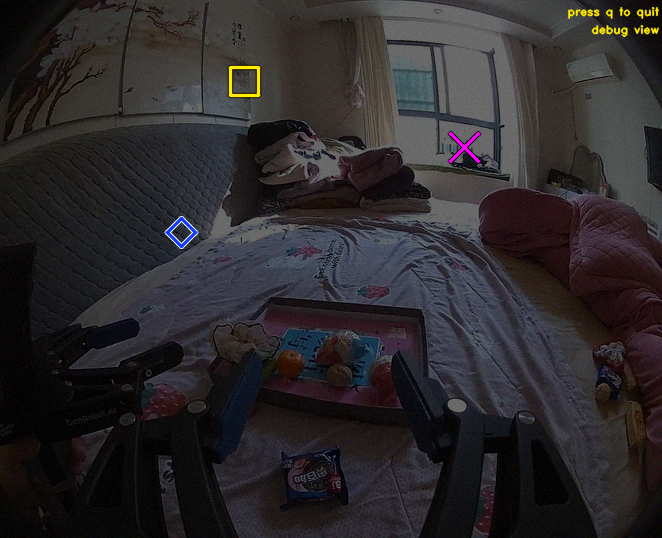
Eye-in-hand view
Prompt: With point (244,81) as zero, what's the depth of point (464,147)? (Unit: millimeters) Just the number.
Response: 1328

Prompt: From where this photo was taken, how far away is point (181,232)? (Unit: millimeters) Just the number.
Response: 914

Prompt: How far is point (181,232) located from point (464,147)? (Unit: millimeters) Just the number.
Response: 3519

